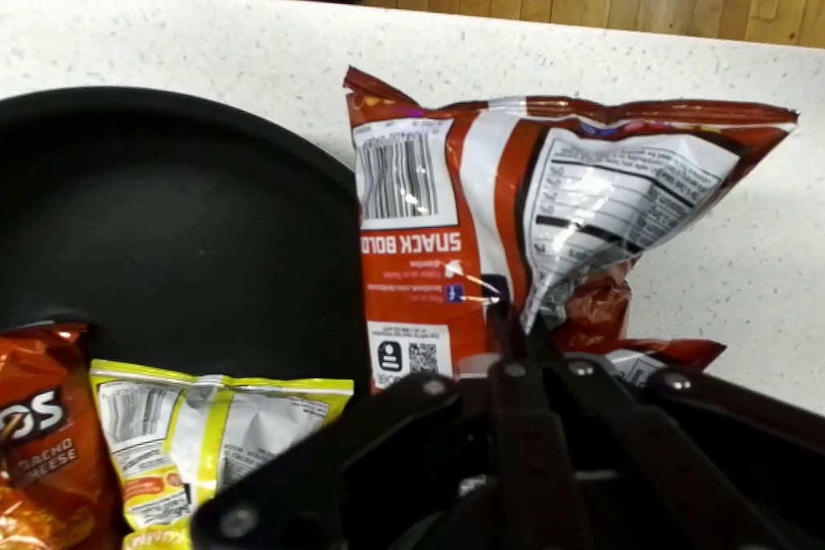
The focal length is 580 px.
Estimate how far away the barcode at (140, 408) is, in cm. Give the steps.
True span ≈ 2.4 cm
Endpoints: (137, 387), (144, 436)
Apparent span = √((144 - 137)² + (436 - 387)²) = 49 px
Depth = focal length · true span / apparent span = 580 · 2.4 / 49 = 28.4 cm
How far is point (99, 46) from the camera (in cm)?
26.3
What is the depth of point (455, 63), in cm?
28.5
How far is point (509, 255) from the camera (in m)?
0.156
